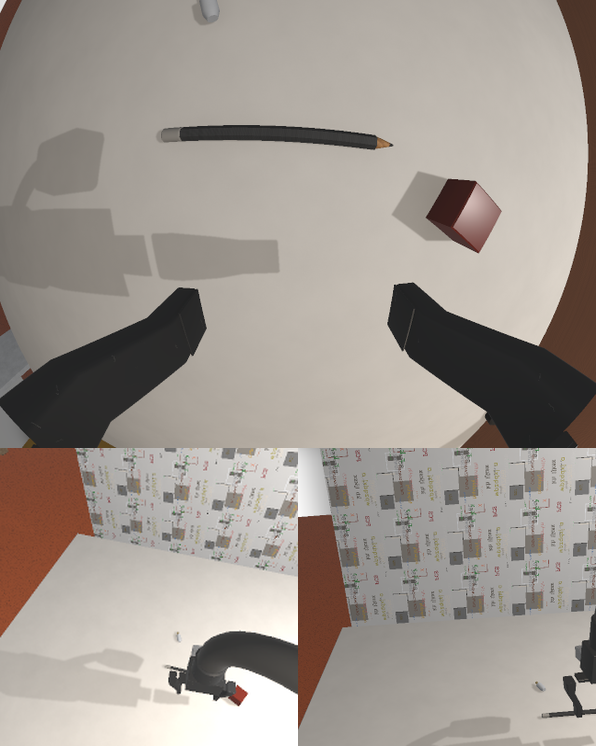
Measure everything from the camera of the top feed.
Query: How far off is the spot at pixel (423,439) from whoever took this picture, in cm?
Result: It's 21.2 centimetres away.
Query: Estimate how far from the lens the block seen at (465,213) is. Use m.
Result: Estimated at 0.113 metres.
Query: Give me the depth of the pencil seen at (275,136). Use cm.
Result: Depth: 12.8 centimetres.
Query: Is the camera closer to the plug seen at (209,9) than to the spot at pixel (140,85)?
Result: Yes
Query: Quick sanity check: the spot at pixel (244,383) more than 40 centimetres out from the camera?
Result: No
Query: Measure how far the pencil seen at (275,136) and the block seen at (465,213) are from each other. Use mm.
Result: My estimate is 118 millimetres.
